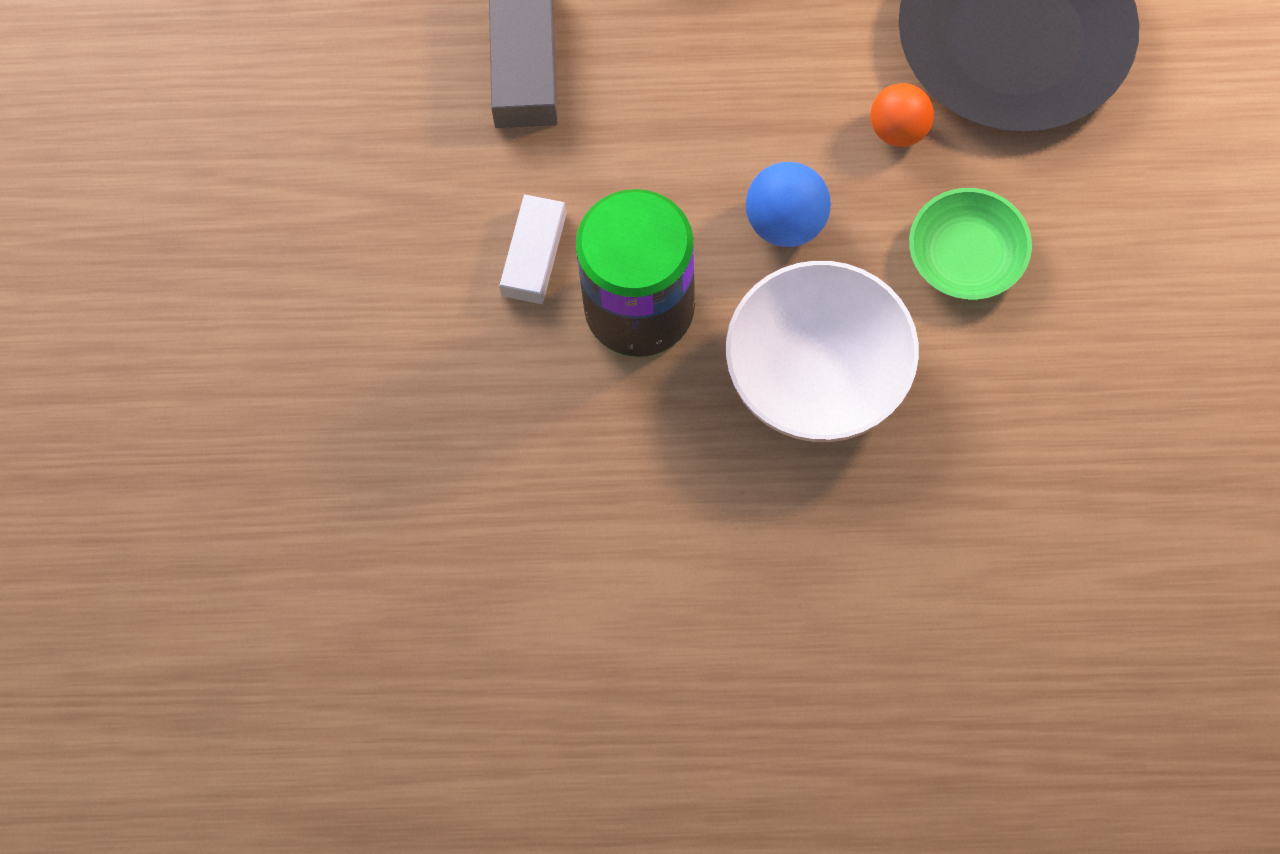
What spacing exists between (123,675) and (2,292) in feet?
0.938

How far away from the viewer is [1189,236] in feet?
5.153

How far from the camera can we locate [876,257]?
5.158ft

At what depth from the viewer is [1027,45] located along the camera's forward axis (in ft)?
5.311

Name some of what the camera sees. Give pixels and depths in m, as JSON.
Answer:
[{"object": "can", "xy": [636, 272], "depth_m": 1.454}, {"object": "block", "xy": [533, 249], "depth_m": 1.561}]

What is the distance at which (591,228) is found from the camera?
1465 mm

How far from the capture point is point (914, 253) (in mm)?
1553

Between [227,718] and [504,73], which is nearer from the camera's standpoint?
[227,718]

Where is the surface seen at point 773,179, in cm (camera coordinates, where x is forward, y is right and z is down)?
(153.4, 8.8, -16.3)

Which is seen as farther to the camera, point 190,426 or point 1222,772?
point 190,426

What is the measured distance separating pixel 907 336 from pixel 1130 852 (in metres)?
0.355

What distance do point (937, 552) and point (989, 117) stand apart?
307mm

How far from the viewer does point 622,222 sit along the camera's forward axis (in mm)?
1465

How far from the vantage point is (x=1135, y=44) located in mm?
1599

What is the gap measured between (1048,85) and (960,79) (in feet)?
0.200

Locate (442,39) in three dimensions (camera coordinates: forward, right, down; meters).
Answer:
(1.639, -0.139, -0.272)

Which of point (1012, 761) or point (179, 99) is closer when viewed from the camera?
point (1012, 761)

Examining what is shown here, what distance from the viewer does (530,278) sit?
61.16 inches
